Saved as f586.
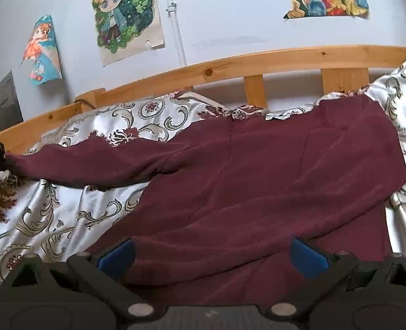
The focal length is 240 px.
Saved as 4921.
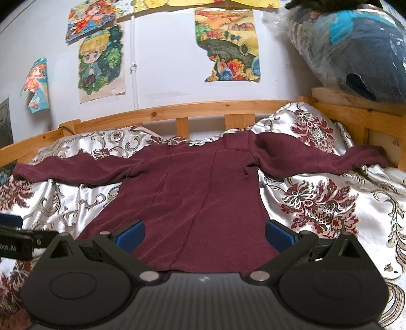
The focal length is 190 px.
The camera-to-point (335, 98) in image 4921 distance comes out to fifty centimetres.
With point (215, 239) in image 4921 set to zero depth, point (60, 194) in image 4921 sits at ten centimetres.
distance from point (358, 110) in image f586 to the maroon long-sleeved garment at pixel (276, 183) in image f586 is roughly twenty centimetres
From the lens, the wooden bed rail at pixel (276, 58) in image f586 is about fifty-one centimetres away.
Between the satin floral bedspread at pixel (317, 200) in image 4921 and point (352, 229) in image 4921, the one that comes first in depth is point (352, 229) in image 4921.
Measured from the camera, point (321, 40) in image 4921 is thirty-seven centimetres away.
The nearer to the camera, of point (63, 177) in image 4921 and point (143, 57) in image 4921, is point (63, 177) in image 4921.
